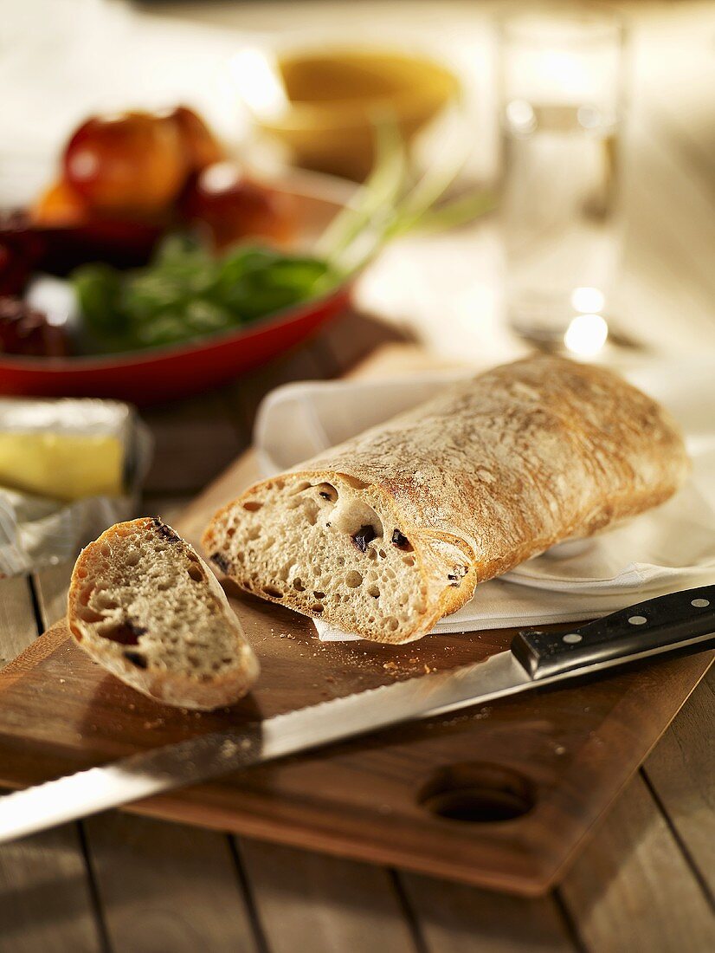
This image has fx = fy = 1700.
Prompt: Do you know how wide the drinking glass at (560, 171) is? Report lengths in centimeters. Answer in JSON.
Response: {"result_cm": 5.7}

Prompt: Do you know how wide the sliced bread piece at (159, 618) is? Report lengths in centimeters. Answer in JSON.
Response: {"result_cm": 5.1}

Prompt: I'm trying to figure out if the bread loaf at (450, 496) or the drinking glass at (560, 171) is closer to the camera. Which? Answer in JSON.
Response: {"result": "bread loaf"}

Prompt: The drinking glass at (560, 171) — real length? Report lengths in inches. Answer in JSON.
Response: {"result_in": 6.5}

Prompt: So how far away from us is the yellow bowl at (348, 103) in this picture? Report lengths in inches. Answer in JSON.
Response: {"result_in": 41.3}

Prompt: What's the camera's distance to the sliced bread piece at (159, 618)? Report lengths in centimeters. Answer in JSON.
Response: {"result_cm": 60.8}

